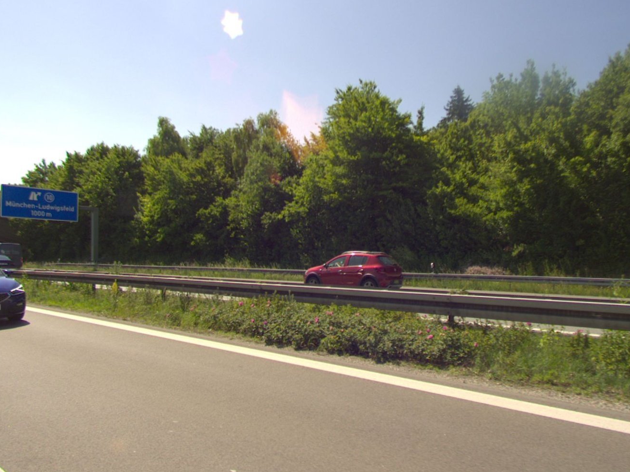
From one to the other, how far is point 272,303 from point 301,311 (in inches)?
26.7

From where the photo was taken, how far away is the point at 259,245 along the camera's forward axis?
41.0 m

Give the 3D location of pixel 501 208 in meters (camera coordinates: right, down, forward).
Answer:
(11.46, -1.63, 29.76)

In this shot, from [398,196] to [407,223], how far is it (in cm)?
202

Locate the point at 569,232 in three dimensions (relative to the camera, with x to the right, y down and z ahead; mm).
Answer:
(13794, -166, 26203)

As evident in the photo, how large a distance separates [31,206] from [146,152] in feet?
61.2

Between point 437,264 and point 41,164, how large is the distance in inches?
3012

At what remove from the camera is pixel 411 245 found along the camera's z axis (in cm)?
3313

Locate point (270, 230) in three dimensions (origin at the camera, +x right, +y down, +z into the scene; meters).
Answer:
(-3.73, -0.41, 39.62)

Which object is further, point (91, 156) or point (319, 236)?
point (91, 156)

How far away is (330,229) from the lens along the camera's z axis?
37.8 metres

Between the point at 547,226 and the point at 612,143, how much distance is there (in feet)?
16.9

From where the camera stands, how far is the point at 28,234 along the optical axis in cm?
7284

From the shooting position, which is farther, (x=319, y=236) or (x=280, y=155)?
(x=280, y=155)

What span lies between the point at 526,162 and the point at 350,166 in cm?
1213

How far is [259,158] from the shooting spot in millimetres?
42615

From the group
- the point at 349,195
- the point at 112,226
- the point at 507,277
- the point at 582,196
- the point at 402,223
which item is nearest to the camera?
the point at 507,277

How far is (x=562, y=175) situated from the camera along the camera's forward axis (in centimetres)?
2690

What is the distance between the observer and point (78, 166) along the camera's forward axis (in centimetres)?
6435

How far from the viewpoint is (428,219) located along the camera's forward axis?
3191cm

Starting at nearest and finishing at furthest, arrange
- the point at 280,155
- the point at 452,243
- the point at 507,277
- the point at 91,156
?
the point at 507,277 < the point at 452,243 < the point at 280,155 < the point at 91,156

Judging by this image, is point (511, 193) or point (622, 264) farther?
point (511, 193)

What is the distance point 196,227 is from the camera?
52271 mm
